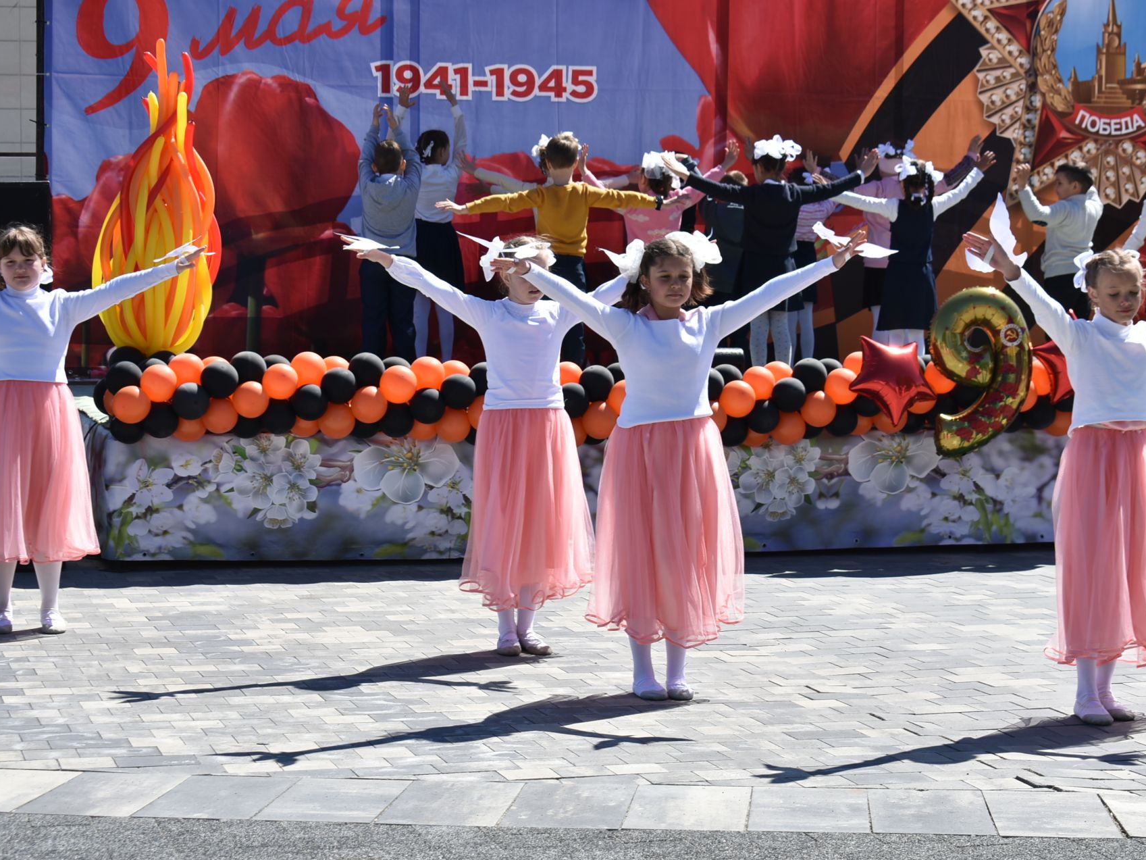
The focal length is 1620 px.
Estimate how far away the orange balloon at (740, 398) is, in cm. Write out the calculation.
Opposite edges: (718, 400), (757, 400)
Actual size ≈ 21.5 cm
Size in the image = 757 − 718 = 39 px
Distance from the camera = focal length × actual size / size in the image = 1620 × 21.5 / 39 = 893.1 cm
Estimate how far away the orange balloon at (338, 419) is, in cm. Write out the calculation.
Opposite edges: (317, 421), (355, 421)
Actual size ≈ 19.9 cm
Size in the image = 355 − 317 = 38 px
Distance from the camera = focal length × actual size / size in the image = 1620 × 19.9 / 38 = 848.4 cm
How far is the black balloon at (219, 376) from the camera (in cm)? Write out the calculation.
Opposite edges: (219, 359), (219, 398)
Actual size ≈ 20.5 cm
Size in the image = 398 − 359 = 39 px
Distance from the camera = focal length × actual size / size in the image = 1620 × 20.5 / 39 = 851.5 cm
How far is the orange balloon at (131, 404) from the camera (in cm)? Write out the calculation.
Opposite edges: (112, 404), (151, 404)
Actual size ≈ 20.1 cm
Size in the image = 151 − 112 = 39 px
Distance from the camera = focal length × actual size / size in the image = 1620 × 20.1 / 39 = 834.9 cm
